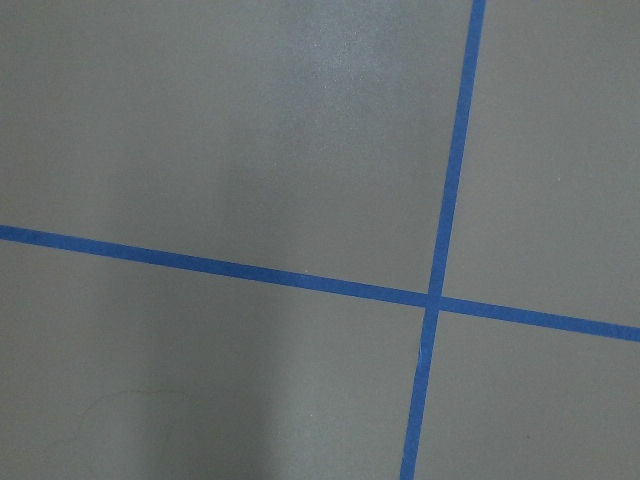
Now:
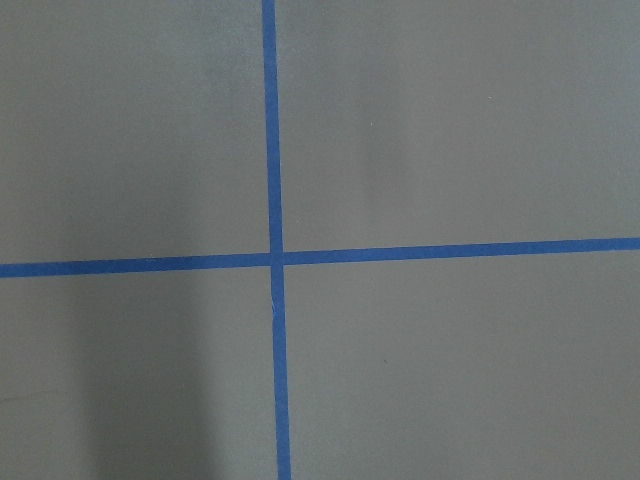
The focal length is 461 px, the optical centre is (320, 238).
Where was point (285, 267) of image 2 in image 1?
[440, 312]
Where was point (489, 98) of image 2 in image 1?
out of view
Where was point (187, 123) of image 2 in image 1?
[369, 143]
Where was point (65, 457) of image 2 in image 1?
[175, 466]
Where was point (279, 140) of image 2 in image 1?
[459, 178]
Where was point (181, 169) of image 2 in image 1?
[354, 189]
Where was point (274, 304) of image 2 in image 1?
[422, 350]
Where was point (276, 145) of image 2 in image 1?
[455, 183]
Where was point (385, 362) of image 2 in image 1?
[527, 437]
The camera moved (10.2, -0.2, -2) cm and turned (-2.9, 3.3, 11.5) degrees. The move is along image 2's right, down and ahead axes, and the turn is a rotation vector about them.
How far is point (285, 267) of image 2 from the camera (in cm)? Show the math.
Same point in image 1: (440, 312)
Lens distortion: small
Corrected for the turn = (440, 312) rotated by (2.9, -3.3, -11.5) degrees = (421, 265)
Disparity in x = 421 - 285 = 136 px
Pixels from centre = 421 - 320 = 101 px
Depth = (focal length × move right - pixels from centre × move ahead) / disparity = (461 × 10.2 - 101 × (-2)) / 136 = (4702.2 - (-202)) / 136 = 4904.2 / 136 = 36.1 cm
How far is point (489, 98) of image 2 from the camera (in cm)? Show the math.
Same point in image 1: out of view, so can't triangulate
Depth ≈ 37.8 cm
